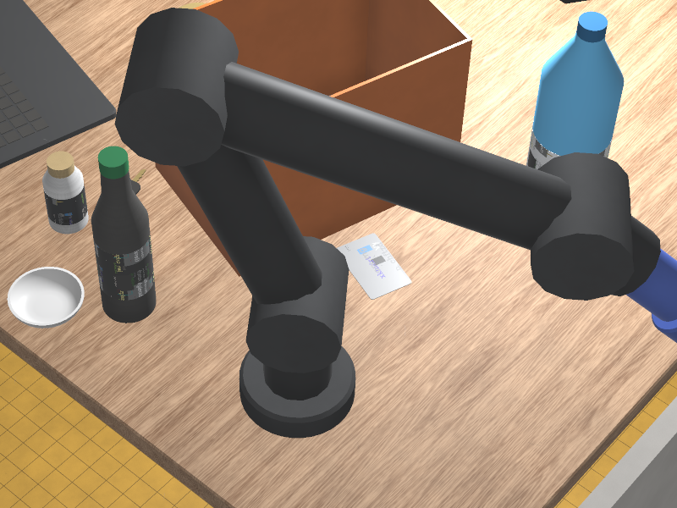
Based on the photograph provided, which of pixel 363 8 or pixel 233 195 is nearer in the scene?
pixel 233 195

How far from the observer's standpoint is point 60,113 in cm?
198.2

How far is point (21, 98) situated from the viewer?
78.54 inches

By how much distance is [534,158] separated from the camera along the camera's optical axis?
5.873 ft

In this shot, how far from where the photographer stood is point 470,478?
1664mm

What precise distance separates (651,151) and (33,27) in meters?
0.798

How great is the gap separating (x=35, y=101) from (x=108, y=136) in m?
0.105

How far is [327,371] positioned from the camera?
1671mm

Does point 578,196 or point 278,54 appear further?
point 278,54

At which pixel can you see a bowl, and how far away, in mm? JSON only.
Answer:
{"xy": [46, 297], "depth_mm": 1801}

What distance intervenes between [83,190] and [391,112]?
362mm

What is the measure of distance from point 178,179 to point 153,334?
206 mm

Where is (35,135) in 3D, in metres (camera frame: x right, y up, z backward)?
(-0.365, 0.143, -1.956)

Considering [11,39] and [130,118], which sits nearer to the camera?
[130,118]

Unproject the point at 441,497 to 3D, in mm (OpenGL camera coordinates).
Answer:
(104, -247, -1648)

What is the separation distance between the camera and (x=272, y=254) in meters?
1.515

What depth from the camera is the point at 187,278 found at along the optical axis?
6.001 feet

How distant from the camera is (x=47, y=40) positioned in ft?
6.783
